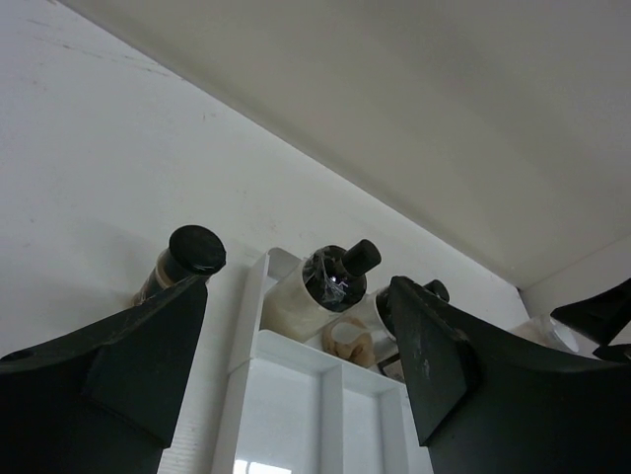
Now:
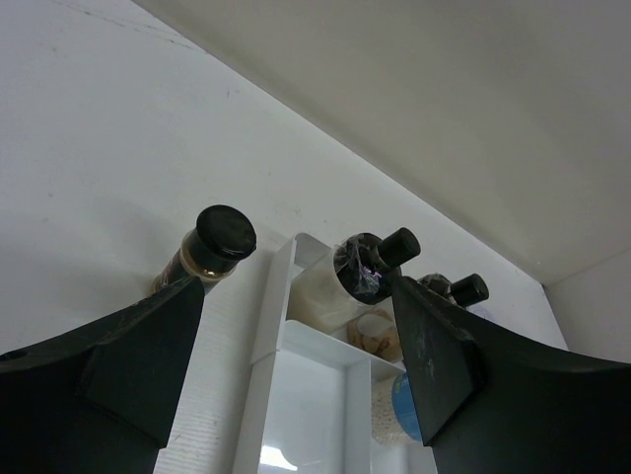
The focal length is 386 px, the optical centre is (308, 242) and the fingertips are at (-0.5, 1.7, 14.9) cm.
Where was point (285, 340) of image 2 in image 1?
[259, 349]
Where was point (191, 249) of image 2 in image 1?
[166, 267]
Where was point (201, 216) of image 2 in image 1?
[173, 236]
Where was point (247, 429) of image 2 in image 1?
[224, 435]
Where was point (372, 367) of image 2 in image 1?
[345, 373]
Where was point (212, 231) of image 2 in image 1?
[184, 249]
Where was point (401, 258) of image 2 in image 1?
[363, 267]
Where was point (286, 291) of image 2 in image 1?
[259, 303]
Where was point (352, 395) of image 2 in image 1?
[326, 401]
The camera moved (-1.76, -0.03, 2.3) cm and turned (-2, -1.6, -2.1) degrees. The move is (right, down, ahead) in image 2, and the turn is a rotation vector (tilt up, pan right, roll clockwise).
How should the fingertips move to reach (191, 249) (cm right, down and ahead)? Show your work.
In image 1: (166, 267)
Lens distortion: small, but there's too little parallax to triangulate reliably
Estimated depth: about 24.4 cm
Right of the camera = (x - centre x) * depth / focal length = (191 - 308) * 24.4 / 386 = -7.4 cm
Down from the camera = (y - centre y) * depth / focal length = (249 - 242) * 24.4 / 386 = 0.4 cm
From the fingertips = (right, down, depth) - fingertips = (-7.4, 0.4, 24.4) - (-0.5, 1.7, 14.9) = (-6.9, -1.3, 9.5) cm
Is that point where the fingertips would close? no
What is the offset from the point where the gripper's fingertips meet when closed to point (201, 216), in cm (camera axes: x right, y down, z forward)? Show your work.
In image 1: (173, 236)
Lens distortion: small
Corrected for the turn = (173, 236) rotated by (2, 1.6, 2.1) degrees = (185, 218)
Disparity in x = 185 - 201 = -16 px
Pixels from centre = 185 - 308 = -123 px
Depth = (focal length * move right - pixels from centre * move ahead) / disparity = (386 * (-1.76) - (-123) * 2.3) / (-16) = (-679.36 - (-282.9)) / (-16) = -396.46 / (-16) = 24.8 cm
Right of the camera = (x - centre x) * depth / focal length = (201 - 308) * 24.8 / 386 = -6.9 cm
Down from the camera = (y - centre y) * depth / focal length = (216 - 242) * 24.8 / 386 = -1.7 cm
From the fingertips = (right, down, depth) - fingertips = (-6.9, -1.7, 24.8) - (-0.5, 1.7, 14.9) = (-6.4, -3.4, 9.9) cm
Is that point where the fingertips would close? no
